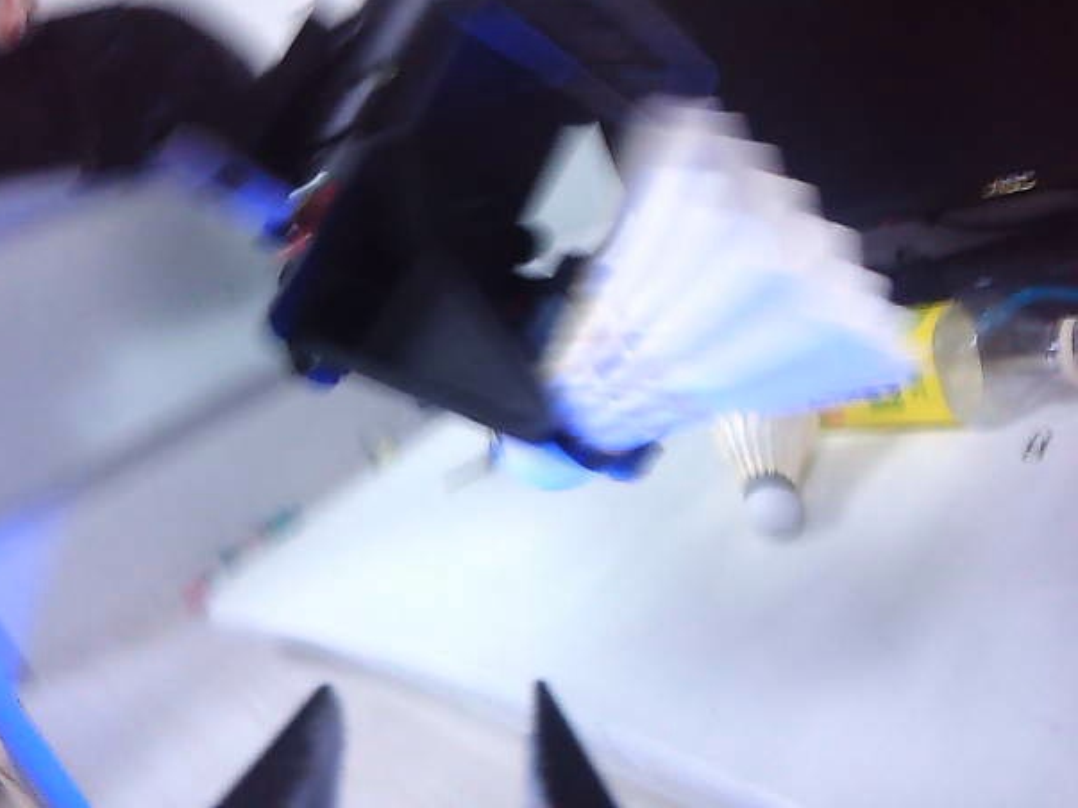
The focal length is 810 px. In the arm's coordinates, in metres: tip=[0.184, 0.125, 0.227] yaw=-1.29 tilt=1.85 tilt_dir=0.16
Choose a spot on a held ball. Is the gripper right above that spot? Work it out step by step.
Held ball: pixel (721, 344)
Going straight down, the gripper lands: below the picture
Offset right in the picture ≈ 0.052 m
Offset up in the picture ≈ 0.058 m
Picture right, in the arm's axes = (cos(yaw), sin(yaw)) = (cos(-1.29), sin(-1.29)) = (0.277, -0.961)
Picture up, in the arm's axes = (-sin(yaw), cos(yaw)) = (0.961, 0.277)
Move = offset right × picture right + offset up × picture up = 0.052 × (0.277, -0.961) + 0.058 × (0.961, 0.277) = (0.070, -0.034) m
New position = tip + move = (0.184, 0.125) + (0.070, -0.034) = (0.254, 0.091) m
Length of the move = √(0.070² + (-0.034)²) = 0.078 m
Lined up (within 0.02 m)? 0.078 ≥ 0.02, so no
